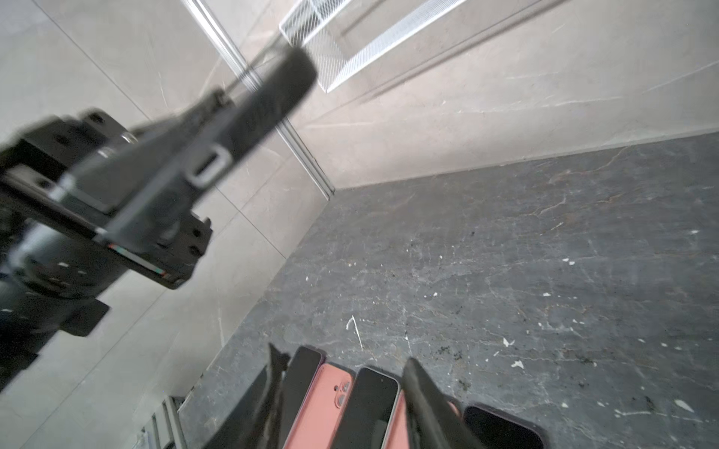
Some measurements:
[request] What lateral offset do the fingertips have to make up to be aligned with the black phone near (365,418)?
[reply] right by 3.1 cm
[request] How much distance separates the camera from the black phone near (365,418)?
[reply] 32.8 cm
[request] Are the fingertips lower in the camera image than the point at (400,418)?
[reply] no
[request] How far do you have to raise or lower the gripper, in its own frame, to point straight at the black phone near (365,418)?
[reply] down by 27.2 cm
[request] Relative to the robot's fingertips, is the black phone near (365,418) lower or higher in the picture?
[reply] lower
